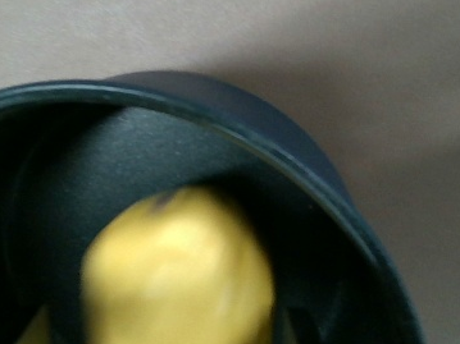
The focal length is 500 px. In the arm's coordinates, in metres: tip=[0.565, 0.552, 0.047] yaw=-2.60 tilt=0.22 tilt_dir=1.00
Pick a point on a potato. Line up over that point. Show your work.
Potato: pixel (178, 335)
Where the gripper would land: (167, 325)
Error right in the picture ≈ 0.007 m
Error up in the picture ≈ 0.005 m (measured in the arm's xy plane; from this camera angle, the point appears below the landing spot)
Picture right, in the arm's axes = (cos(yaw), sin(yaw)) = (cos(-2.60), sin(-2.60)) = (-0.857, -0.516)
Picture up, in the arm's axes = (-sin(yaw), cos(yaw)) = (0.516, -0.857)
Move = error right · picture right + error up · picture up = 0.007 · (-0.857, -0.516) + 0.005 · (0.516, -0.857) = (-0.003, -0.008) m
New position = tip + move = (0.565, 0.552) + (-0.003, -0.008) = (0.562, 0.544) m
Distance to move = √((-0.003)² + (-0.008)²) = 0.009 m
Lined up before the move (within 0.02 m)? 0.009 < 0.02, so yes
